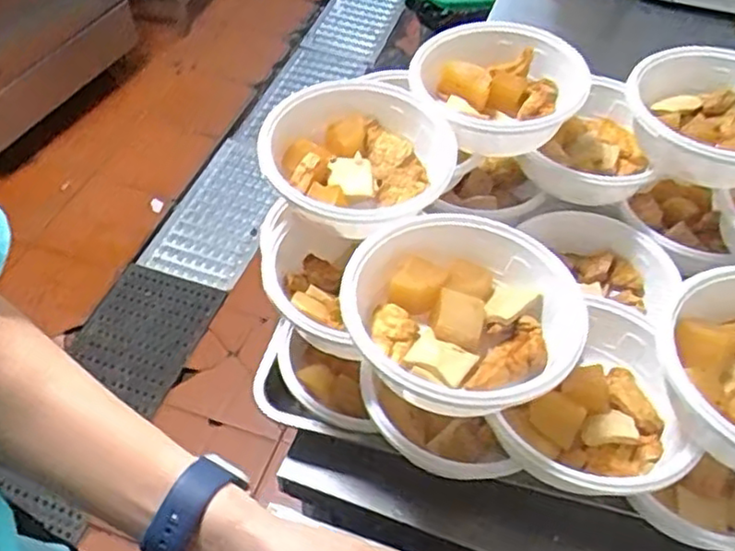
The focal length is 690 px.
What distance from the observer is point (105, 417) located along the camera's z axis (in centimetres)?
36.1

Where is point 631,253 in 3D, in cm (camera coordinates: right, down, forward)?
(27.5, -2.3, 73.2)

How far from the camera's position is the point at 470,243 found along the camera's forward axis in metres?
0.567

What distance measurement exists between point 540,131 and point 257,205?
146.4 cm

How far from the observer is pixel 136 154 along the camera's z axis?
86.83 inches

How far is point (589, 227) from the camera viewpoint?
74.9 cm

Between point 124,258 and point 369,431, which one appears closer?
point 369,431

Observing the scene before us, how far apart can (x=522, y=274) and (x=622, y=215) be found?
0.249 meters

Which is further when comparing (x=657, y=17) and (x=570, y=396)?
(x=657, y=17)

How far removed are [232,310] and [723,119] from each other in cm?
127.3

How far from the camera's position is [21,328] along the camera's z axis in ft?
1.221

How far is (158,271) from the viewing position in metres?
1.871

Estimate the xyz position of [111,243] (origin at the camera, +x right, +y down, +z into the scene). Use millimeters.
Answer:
(-729, -90, 1926)

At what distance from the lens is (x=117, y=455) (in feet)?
1.154

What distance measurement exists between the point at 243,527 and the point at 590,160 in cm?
58.0

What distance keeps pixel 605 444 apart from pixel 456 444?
0.390ft

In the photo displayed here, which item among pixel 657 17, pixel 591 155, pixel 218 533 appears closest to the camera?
pixel 218 533

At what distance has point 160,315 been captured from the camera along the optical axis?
1796mm

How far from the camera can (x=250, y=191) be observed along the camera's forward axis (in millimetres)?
2044

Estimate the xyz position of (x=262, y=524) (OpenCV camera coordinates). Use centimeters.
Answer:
(-5.3, 12.5, 34.3)

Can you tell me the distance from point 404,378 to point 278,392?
0.239m

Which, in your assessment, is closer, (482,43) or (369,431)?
(369,431)

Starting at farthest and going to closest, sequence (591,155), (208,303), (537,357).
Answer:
(208,303)
(591,155)
(537,357)
